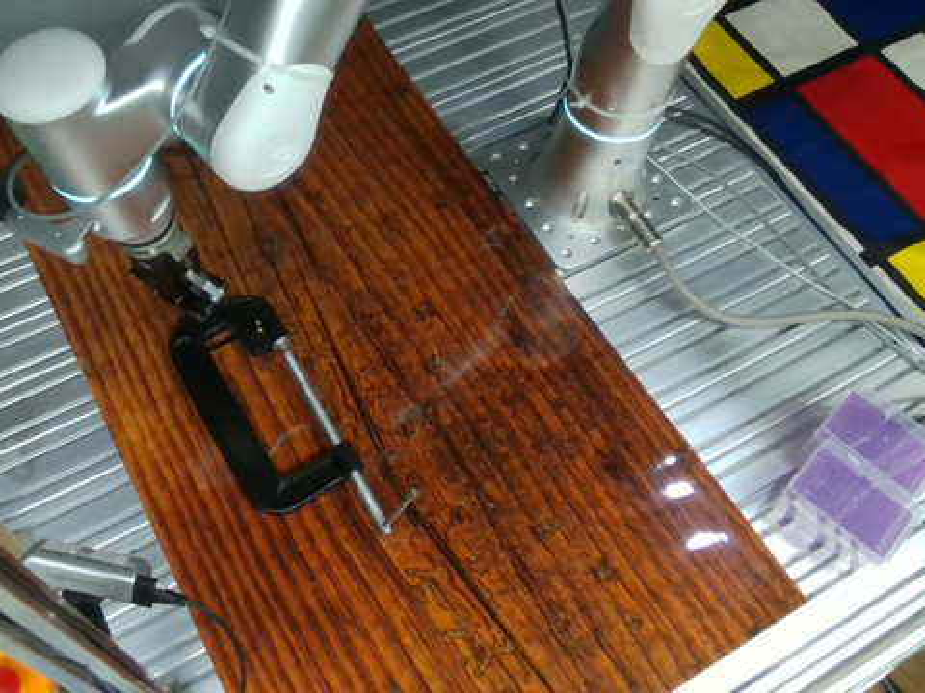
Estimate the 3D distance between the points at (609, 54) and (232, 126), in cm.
48.5
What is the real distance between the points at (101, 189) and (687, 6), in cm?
60.6
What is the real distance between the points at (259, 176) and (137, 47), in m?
0.144
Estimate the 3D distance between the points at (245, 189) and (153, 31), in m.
0.152
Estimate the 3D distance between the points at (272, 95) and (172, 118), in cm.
10.6
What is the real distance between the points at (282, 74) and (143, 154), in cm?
18.3
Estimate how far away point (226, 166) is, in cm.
72.5
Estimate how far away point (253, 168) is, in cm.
73.2
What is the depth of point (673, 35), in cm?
93.7
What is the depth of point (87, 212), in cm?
83.2
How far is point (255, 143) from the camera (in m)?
0.715
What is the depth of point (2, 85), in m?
0.680
